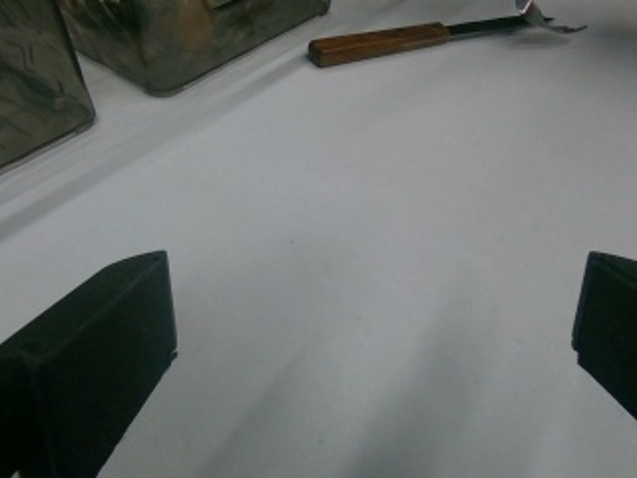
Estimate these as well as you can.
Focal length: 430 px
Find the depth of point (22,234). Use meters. 0.16
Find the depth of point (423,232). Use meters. 0.18
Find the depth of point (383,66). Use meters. 0.26
